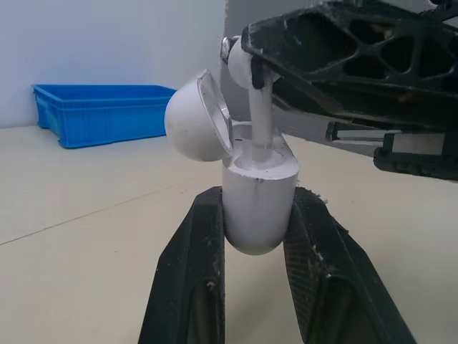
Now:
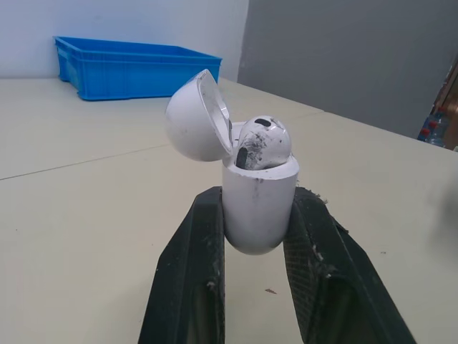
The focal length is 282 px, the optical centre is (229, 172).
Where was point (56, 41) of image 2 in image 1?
[35, 89]
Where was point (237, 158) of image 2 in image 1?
moved
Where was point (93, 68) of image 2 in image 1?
[74, 116]
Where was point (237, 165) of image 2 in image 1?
moved
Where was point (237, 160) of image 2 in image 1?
moved
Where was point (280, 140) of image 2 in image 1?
moved
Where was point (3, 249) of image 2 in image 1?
out of view
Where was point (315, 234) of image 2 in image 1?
on the gripper
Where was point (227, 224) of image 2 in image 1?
on the gripper
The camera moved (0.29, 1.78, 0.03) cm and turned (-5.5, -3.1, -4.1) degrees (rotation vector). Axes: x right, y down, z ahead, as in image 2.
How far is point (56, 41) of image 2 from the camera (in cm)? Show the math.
Same point in image 1: (35, 89)
Lens distortion: small
Without the rotation = (35, 89) rotated by (5.5, 3.1, 4.1) degrees = (58, 49)
Parallax in y = 49 - 41 = 8 px, too small to triangulate
Depth by eye ≈ 53.5 cm
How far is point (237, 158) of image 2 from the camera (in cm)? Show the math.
Same point in image 1: it moved, so can't triangulate
Depth by eye ≈ 7.3 cm
